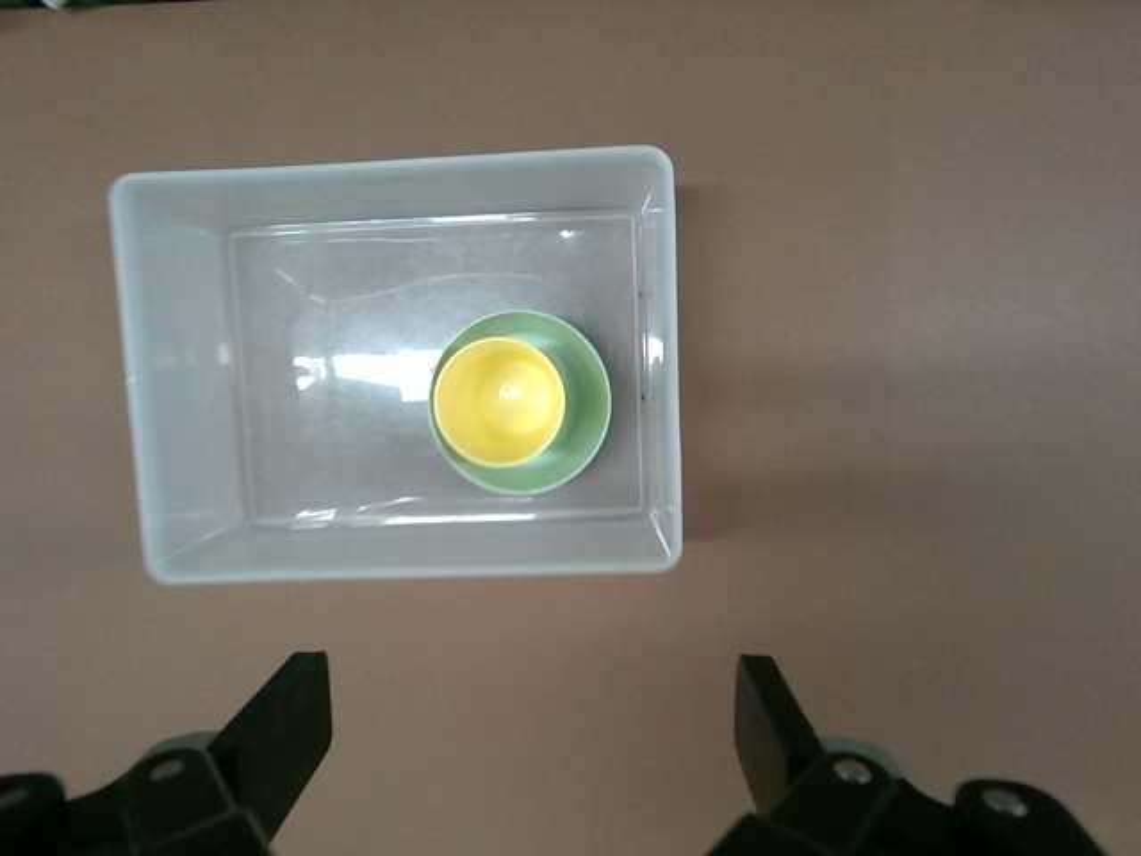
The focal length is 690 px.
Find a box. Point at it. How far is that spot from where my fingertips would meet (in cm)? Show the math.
Where the fingertips would meet: pixel (532, 697), depth ≈ 16.4 cm
Box: pixel (179, 386), depth ≈ 44.6 cm
Forward = object depth - fingertip depth = 44.6 - 16.4 = 28.2 cm
Right of the fingertips ≈ -24.8 cm
Down from the fingertips ≈ -9.4 cm
Straight-line distance = √(forward² + right² + down²) = √(28.2² + (-24.8)² + (-9.4)²) = 38.7 cm
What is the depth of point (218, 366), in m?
0.49
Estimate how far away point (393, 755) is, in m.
0.52
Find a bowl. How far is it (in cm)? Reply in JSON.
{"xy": [585, 407], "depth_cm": 44.5}
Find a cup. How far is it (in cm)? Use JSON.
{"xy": [500, 400], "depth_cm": 42.6}
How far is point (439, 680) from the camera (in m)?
0.52
